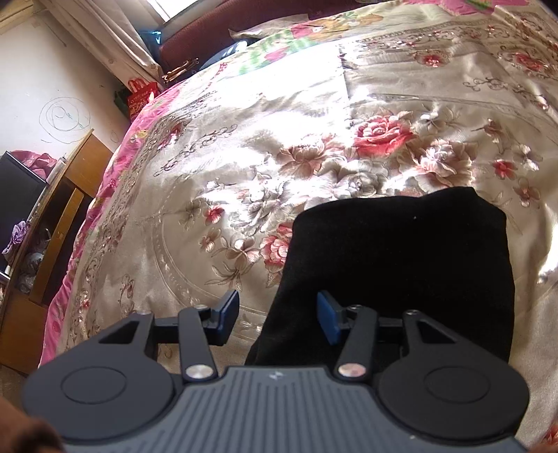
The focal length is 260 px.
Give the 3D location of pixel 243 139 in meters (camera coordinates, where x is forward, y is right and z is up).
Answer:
(0.471, -0.056, 0.177)

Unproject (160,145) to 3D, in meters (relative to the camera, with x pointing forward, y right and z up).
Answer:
(0.657, -0.317, 0.246)

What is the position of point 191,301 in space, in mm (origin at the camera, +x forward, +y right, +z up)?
(320, -107, -89)

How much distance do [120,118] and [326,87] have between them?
230.5cm

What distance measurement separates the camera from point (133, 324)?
0.075 m

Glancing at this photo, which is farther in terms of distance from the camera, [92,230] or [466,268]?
[92,230]

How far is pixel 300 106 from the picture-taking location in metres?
0.451

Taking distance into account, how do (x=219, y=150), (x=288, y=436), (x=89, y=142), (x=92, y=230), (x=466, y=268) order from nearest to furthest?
(x=288, y=436), (x=466, y=268), (x=219, y=150), (x=92, y=230), (x=89, y=142)

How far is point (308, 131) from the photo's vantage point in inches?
15.78

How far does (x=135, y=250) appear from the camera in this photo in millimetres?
447

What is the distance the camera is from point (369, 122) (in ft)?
1.156

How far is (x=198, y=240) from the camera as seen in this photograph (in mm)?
370

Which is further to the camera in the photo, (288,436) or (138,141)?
(138,141)

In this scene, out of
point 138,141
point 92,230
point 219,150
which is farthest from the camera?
point 138,141

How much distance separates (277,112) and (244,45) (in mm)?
1367

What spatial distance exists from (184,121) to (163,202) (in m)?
0.320

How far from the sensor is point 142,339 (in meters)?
0.068

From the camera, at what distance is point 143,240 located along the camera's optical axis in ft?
1.471

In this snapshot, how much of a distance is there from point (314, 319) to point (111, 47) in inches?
96.90

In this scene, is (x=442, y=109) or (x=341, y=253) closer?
(x=341, y=253)

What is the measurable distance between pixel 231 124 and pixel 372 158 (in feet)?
1.105

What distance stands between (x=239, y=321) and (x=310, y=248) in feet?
0.446

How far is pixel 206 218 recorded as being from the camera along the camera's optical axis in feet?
1.265
